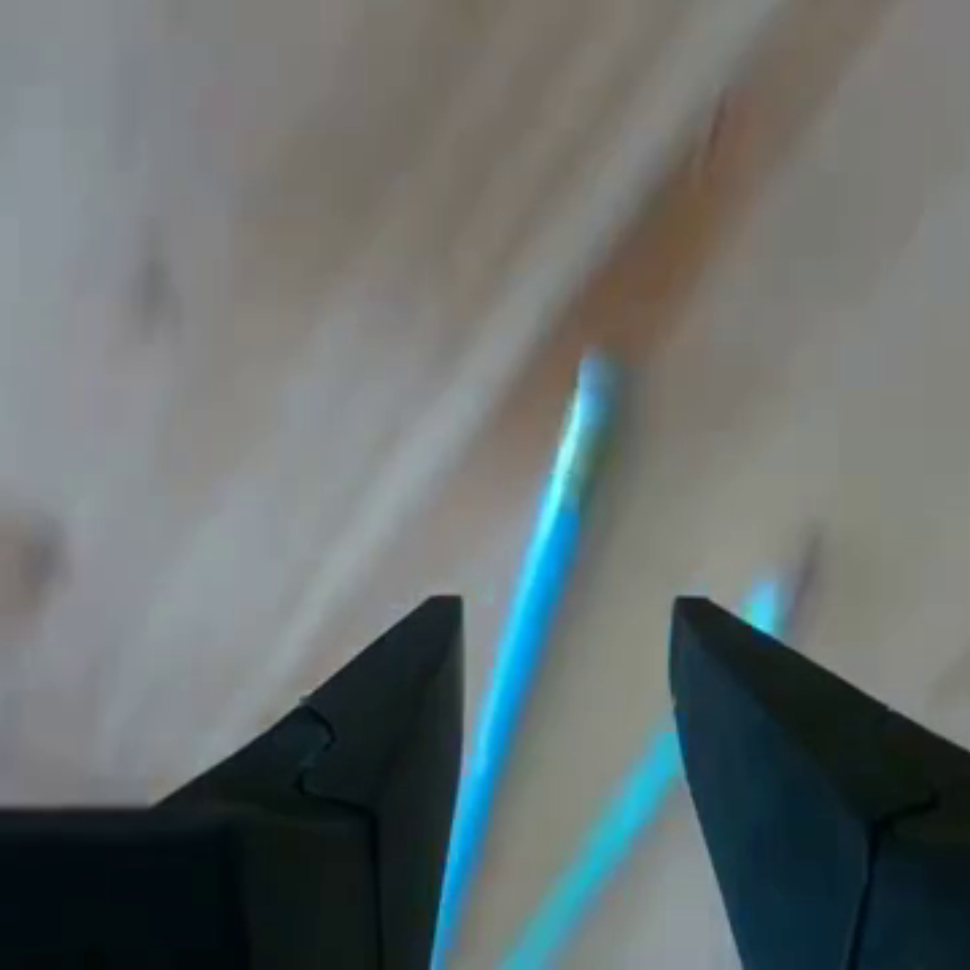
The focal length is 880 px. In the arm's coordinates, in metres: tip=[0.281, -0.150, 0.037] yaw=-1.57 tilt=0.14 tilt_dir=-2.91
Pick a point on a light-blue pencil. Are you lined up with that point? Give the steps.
Light-blue pencil: at (551, 553)
Going straight down, the gripper lands at: (553, 497)
Offset right in the picture ~ 0.000 m
Offset up in the picture ~ -0.011 m
Picture right, in the arm's axes = (cos(yaw), sin(yaw)) = (cos(-1.57), sin(-1.57)) = (0.001, -1.000)
Picture up, in the arm's axes = (-sin(yaw), cos(yaw)) = (1.000, 0.001)
Move = offset right * picture right + offset up * picture up = 0.000 * (0.001, -1.000) + (-0.011) * (1.000, 0.001) = (-0.011, 0.000) m
New position = tip + move = (0.281, -0.150) + (-0.011, 0.000) = (0.270, -0.150) m
Distance to move = sqrt((-0.011)**2 + 0.000**2) = 0.011 m
Lined up (within 0.02 m)? 0.011 < 0.02, so yes
